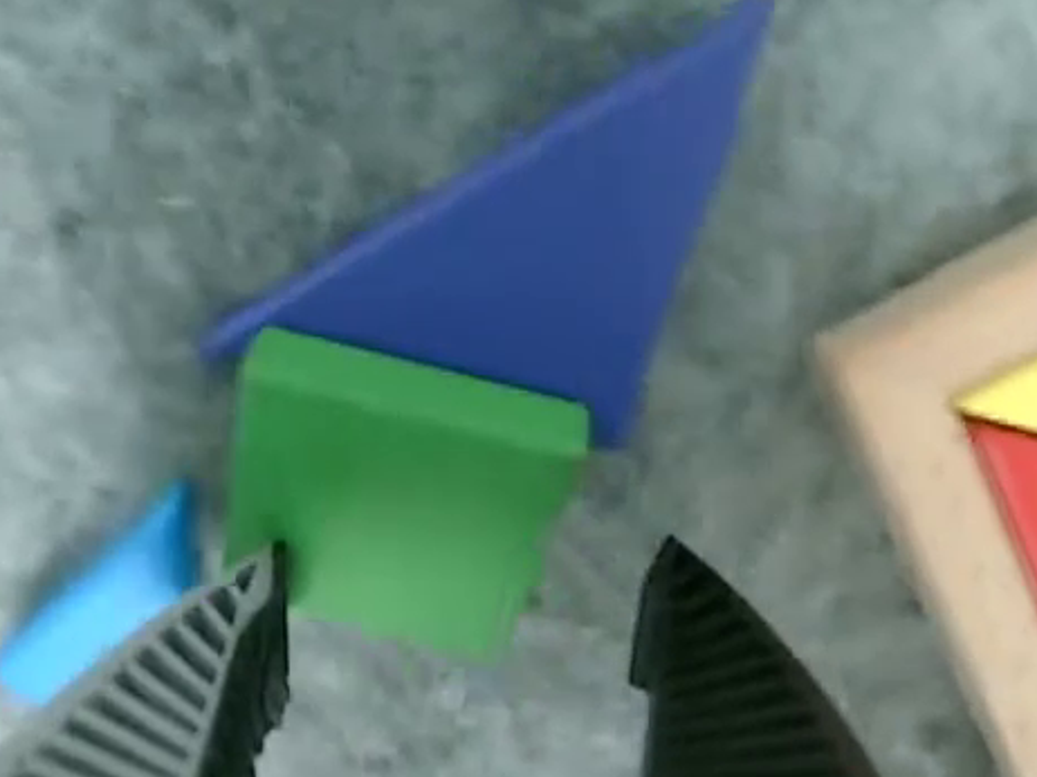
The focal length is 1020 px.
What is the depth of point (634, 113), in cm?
9.9
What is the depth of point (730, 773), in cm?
8.7
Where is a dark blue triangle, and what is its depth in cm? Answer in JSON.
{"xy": [524, 275], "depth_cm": 10.7}
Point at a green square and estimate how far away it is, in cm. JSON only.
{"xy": [414, 486], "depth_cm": 11.1}
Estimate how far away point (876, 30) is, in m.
0.100
